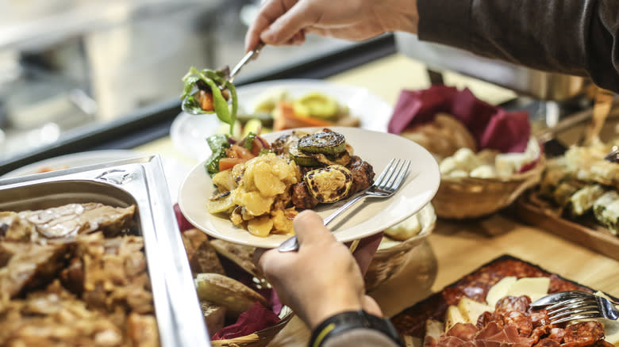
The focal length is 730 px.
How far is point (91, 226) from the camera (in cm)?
65.5
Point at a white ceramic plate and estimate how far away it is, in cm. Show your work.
Location: (355, 217)
Opposite edges: (186, 215), (438, 174)
Size in pixels = √((438 − 186)² + (215 − 174)²) = 255 px
Physical size ≈ 25.0 cm
Distance from the camera = focal length × physical size ÷ size in pixels = 730 × 25.0 ÷ 255 = 71.6 cm
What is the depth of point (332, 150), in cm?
72.3
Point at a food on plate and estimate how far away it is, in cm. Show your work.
Location: (282, 177)
Opposite edges: (209, 198), (370, 165)
Size in pixels = √((370 − 209)² + (198 − 165)²) = 164 px
Physical size ≈ 16.2 cm
Distance from the camera = focal length × physical size ÷ size in pixels = 730 × 16.2 ÷ 164 = 72.1 cm
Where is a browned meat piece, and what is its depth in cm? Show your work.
Location: (80, 219)
Opposite edges: (20, 217), (132, 218)
Size in pixels = √((132 − 20)² + (218 − 217)²) = 112 px
Physical size ≈ 10.3 cm
Distance from the camera = focal length × physical size ÷ size in pixels = 730 × 10.3 ÷ 112 = 67.1 cm
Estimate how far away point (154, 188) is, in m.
0.70
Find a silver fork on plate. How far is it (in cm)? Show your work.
Location: (374, 190)
Opposite edges: (280, 250), (409, 165)
Size in pixels = √((409 − 280)² + (250 − 165)²) = 154 px
Physical size ≈ 15.4 cm
Distance from the camera = focal length × physical size ÷ size in pixels = 730 × 15.4 ÷ 154 = 73.0 cm
